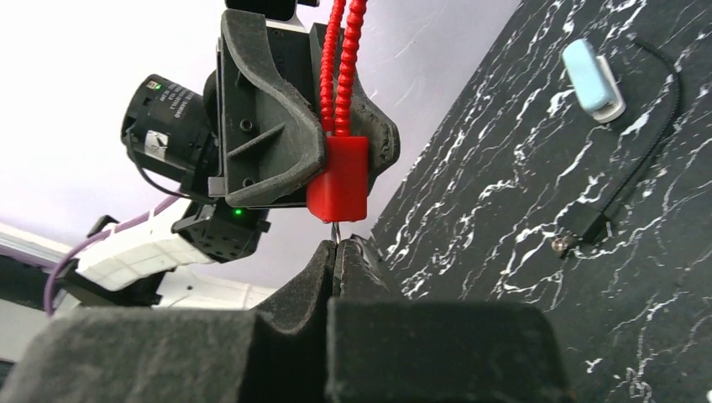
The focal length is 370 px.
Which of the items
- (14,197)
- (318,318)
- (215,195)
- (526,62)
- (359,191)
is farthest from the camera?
(14,197)

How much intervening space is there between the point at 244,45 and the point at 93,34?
604mm

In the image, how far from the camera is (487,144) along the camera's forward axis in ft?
1.883

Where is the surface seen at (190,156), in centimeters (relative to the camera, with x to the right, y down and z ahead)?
(-11.6, -3.4, 25.3)

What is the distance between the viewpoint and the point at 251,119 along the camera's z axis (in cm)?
17.9

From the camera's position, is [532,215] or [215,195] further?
[532,215]

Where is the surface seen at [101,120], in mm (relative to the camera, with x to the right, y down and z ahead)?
(-454, -151, 640)

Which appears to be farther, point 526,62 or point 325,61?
point 526,62

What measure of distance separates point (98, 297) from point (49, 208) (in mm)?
404

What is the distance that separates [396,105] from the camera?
74.7 centimetres

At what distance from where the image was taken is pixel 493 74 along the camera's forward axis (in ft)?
2.132

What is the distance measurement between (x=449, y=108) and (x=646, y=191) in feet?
1.469

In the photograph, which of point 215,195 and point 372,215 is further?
point 372,215

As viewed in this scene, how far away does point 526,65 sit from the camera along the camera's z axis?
57.5cm

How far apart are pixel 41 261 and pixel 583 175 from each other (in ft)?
2.904

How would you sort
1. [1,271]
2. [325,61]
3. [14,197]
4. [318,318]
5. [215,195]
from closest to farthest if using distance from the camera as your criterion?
[318,318]
[325,61]
[215,195]
[14,197]
[1,271]

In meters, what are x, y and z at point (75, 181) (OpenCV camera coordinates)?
(-0.521, -0.044, 0.667)

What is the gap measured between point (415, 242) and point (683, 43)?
0.415 metres

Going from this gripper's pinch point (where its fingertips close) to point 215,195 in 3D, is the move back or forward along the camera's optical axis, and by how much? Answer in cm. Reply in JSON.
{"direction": "forward", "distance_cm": 3.5}

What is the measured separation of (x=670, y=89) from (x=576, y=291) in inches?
8.80

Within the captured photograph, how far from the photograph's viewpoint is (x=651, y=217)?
0.321 meters

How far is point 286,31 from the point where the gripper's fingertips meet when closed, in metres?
0.131

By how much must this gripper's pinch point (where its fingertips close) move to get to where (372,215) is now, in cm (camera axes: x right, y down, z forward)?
(4.2, 0.5, 65.5)

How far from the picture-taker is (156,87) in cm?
24.6

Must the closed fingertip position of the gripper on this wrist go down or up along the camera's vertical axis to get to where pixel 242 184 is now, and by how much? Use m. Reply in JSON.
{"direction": "up", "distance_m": 0.028}

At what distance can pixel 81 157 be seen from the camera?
0.655m

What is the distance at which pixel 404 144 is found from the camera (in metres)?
0.771
